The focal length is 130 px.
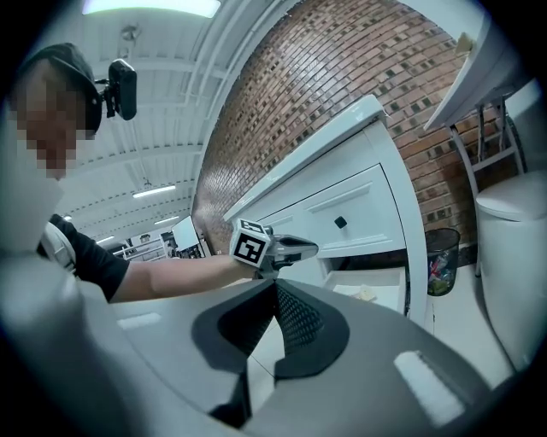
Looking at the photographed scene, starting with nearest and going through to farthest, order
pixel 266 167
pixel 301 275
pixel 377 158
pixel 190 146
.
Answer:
pixel 377 158
pixel 301 275
pixel 266 167
pixel 190 146

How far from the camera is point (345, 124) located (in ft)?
0.824

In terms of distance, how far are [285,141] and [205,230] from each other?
3.958m

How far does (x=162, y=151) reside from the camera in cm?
213.0

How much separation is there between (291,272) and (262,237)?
43.8 cm

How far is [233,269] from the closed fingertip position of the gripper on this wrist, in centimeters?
20.0

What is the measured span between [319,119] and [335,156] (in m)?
0.646

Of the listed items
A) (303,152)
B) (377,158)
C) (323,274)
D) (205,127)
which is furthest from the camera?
(205,127)

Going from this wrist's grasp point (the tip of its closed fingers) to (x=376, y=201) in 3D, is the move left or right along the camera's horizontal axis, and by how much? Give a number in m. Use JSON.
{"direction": "right", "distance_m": 0.262}

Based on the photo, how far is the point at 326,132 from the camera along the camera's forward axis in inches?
11.60

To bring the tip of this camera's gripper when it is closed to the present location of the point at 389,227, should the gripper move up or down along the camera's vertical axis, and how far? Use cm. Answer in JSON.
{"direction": "up", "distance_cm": 2.8}

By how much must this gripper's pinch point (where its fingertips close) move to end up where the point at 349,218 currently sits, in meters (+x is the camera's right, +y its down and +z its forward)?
(0.221, -0.049, 0.232)

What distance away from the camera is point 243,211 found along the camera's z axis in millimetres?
781

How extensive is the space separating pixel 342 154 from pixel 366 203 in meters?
0.145

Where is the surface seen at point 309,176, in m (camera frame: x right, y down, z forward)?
(0.114, -0.136, 0.405)

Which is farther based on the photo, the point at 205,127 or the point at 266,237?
the point at 205,127

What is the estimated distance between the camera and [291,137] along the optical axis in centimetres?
92.4

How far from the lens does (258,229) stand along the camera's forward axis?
0.896 ft

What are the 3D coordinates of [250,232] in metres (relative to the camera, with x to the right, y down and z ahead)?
(-0.046, 0.029, 0.242)

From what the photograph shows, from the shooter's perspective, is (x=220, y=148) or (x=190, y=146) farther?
(x=190, y=146)

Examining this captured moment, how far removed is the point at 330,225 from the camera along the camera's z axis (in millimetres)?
391

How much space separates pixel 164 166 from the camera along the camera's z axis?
8.536 ft

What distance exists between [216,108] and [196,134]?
0.911m

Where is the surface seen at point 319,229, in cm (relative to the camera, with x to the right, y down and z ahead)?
(15.0, 4.0, 42.4)

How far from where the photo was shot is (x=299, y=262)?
54.2 cm

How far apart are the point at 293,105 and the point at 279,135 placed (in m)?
0.269
